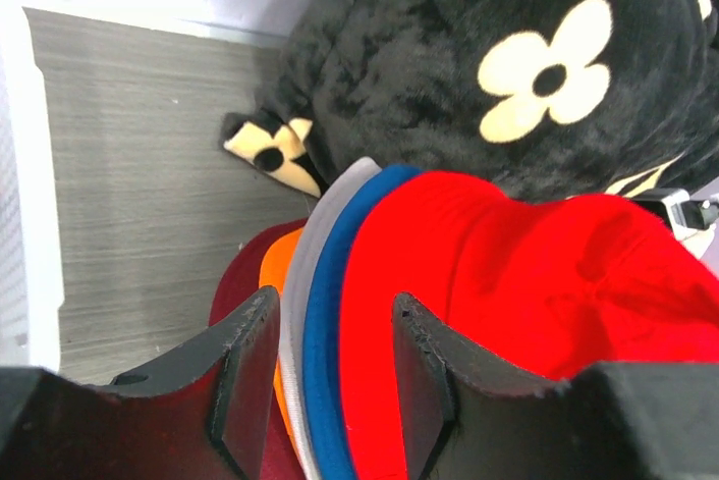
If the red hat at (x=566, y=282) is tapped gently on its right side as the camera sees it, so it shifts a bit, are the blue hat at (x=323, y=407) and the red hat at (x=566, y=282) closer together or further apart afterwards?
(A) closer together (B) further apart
(A)
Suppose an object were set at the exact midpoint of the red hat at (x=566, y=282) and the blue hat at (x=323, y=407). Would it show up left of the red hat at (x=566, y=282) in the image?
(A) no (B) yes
(B)
